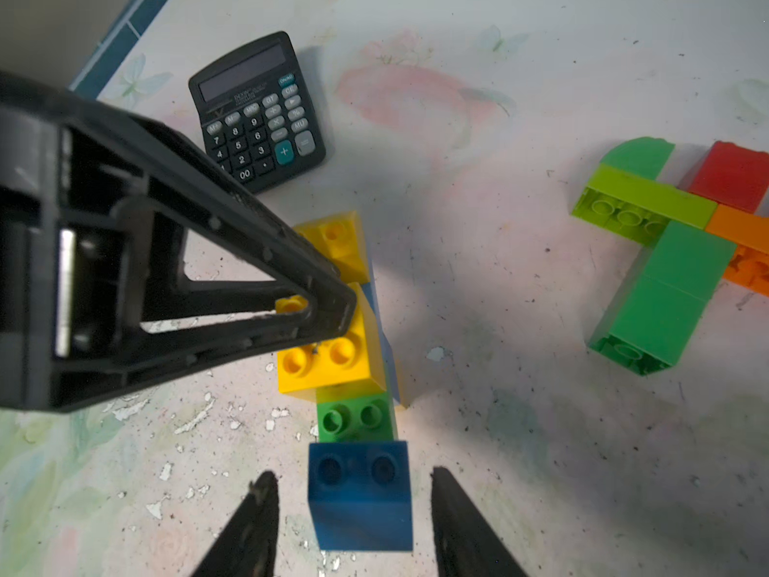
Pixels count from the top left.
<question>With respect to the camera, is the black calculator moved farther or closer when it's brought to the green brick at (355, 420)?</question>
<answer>closer</answer>
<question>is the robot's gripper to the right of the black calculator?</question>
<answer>yes</answer>
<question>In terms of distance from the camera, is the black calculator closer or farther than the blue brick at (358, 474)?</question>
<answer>farther</answer>
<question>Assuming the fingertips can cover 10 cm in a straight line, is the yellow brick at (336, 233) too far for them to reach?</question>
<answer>no</answer>
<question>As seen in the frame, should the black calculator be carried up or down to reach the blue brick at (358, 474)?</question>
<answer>down</answer>
